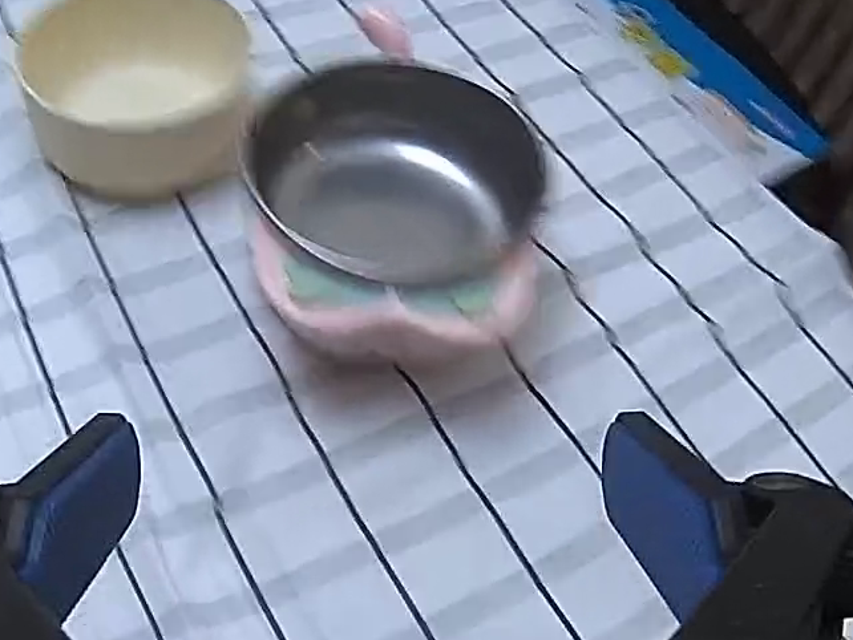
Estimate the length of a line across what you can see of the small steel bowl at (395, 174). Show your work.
Physical size ≈ 12.2 cm
Edge pixels: (250, 127), (536, 216)
Size in pixels = √((536 - 250)² + (216 - 127)²) = 300 px
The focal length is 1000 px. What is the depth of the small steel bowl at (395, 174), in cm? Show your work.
Depth = focal length · physical size / size in pixels = 1000 · 12.2 / 300 = 40.7 cm
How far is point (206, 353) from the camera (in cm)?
40.1
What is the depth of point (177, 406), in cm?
38.2
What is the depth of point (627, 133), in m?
0.52
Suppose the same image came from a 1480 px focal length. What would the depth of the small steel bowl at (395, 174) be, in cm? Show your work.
Depth = focal length · physical size / size in pixels = 1480 · 12.2 / 300 = 60.2 cm
